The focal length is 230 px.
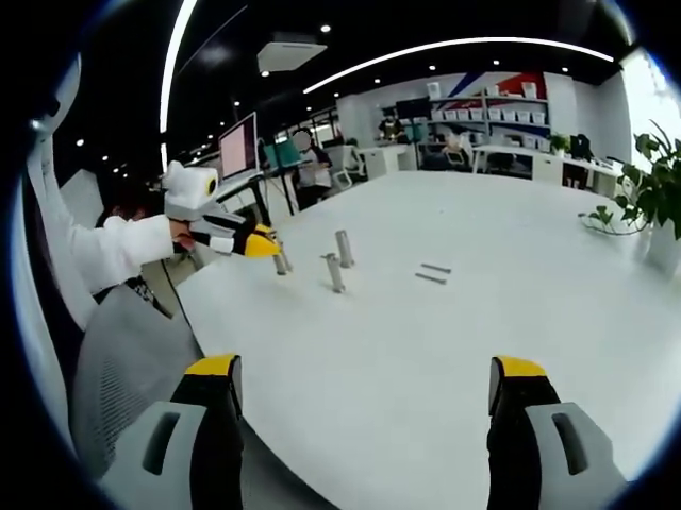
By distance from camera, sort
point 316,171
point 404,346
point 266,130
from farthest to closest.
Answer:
point 316,171 > point 266,130 > point 404,346

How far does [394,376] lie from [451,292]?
5.88 inches

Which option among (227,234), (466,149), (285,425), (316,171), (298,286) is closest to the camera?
(285,425)

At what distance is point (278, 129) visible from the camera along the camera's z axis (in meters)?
1.790

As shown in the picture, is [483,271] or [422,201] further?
[422,201]

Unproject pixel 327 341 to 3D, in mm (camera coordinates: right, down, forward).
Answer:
(-33, 100, 263)

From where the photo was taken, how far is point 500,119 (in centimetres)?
339.6

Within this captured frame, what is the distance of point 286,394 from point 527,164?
4411 millimetres

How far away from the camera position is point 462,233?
43.6cm

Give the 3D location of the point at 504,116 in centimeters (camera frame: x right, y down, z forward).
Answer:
(323.5, -309.1, 329.4)

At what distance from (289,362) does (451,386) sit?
181 millimetres

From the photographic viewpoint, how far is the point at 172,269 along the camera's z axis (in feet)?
9.135

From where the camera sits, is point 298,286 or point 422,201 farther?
point 422,201

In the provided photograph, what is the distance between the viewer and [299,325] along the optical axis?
29.6 cm

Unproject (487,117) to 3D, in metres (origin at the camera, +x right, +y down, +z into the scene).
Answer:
(2.938, -3.142, 3.581)

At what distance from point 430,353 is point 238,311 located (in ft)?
1.005

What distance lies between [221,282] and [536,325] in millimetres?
580

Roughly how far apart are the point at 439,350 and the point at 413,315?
0.065m

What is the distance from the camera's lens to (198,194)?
0.755 ft

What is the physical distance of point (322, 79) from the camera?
159.31 inches

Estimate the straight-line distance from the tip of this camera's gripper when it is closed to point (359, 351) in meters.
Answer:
0.124

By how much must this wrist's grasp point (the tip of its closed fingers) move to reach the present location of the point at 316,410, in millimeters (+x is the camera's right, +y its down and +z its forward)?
(-41, 85, 57)

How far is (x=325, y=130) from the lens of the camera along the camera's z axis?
5439 millimetres

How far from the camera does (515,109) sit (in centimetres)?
304.5

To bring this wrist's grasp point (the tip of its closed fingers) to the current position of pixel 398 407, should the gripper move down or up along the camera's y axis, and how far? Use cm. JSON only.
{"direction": "down", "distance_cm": 7.4}

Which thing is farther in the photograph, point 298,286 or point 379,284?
point 298,286

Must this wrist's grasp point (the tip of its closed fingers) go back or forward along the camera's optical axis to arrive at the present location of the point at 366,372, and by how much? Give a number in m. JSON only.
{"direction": "forward", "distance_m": 0.090}
